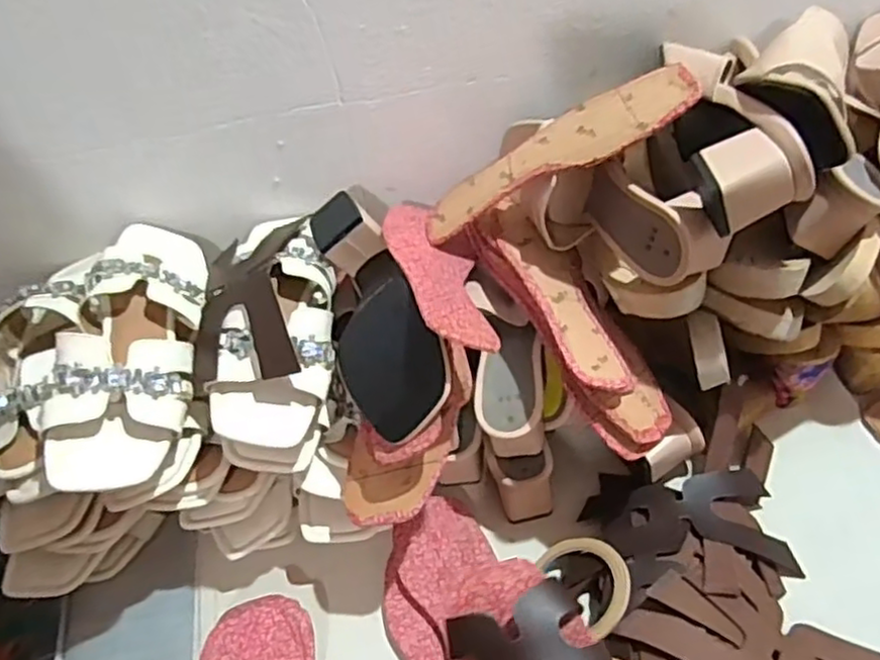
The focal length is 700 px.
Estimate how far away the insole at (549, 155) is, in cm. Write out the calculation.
Edge pixels: (430, 217), (697, 81)
True span ≈ 23.8 cm
Apparent span = √((697 - 430)² + (217 - 81)²) = 300 px
Depth = focal length × true span / apparent span = 700 × 23.8 / 300 = 55.5 cm
